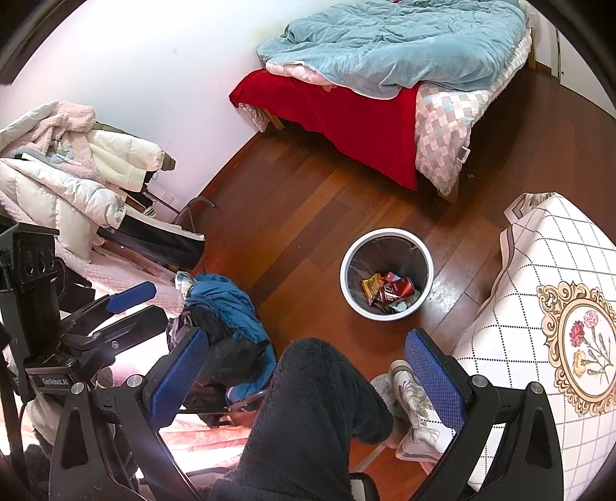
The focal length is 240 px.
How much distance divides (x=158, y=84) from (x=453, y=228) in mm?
1835

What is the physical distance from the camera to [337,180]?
3.830 ft

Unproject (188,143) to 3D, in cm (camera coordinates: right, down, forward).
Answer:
(-84.0, -84.6, 139.6)

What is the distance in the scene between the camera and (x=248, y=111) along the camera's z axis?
4.784ft

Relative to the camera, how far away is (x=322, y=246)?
3.456ft

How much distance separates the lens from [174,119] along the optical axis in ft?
3.996

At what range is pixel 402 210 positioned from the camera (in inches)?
36.75

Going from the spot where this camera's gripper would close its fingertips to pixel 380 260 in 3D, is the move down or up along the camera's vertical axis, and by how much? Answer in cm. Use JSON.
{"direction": "up", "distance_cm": 4.0}

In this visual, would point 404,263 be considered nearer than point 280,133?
Yes

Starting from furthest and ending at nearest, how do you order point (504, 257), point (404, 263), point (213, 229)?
point (213, 229)
point (404, 263)
point (504, 257)

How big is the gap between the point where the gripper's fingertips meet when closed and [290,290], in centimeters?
91.8

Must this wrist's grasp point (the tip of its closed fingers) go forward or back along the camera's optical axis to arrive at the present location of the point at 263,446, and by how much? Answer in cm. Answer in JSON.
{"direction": "forward", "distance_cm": 18.6}

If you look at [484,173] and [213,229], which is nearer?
[484,173]

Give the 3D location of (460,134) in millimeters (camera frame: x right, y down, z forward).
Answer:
(421, -348, 479)

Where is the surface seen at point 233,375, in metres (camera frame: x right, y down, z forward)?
(-0.252, 0.395, 0.736)

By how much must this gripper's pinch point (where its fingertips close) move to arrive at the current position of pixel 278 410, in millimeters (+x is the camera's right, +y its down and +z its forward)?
(-51, 231, 238)

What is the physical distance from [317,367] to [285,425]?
5.17 inches

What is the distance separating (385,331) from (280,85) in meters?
1.239

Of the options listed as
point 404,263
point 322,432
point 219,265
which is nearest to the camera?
point 322,432

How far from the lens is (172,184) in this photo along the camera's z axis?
150.8cm

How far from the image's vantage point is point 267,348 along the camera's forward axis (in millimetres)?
877

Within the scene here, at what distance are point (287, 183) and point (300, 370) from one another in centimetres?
113.2

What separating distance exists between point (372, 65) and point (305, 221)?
786 mm

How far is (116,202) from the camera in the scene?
19.47 inches

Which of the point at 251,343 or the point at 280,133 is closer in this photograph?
the point at 251,343

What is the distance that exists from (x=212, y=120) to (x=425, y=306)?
68.07 inches

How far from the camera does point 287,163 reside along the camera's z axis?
141.5 cm
